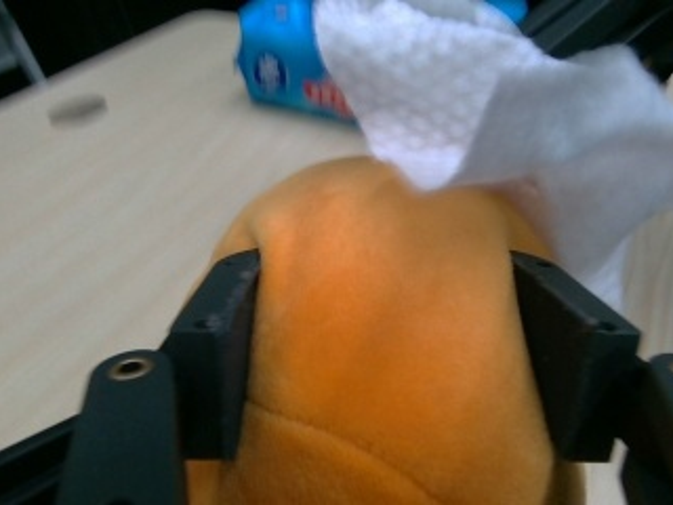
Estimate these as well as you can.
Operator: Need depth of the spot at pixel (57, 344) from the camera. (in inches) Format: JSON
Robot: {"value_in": 8.7}
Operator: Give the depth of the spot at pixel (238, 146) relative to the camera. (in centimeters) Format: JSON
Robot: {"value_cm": 33.8}
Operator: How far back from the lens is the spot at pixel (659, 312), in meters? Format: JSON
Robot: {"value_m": 0.206}
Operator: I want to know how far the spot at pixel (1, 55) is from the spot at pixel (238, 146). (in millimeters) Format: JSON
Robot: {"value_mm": 1895}
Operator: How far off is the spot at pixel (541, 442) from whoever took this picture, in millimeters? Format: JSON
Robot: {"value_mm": 74}
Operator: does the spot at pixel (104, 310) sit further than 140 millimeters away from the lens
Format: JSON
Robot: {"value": true}
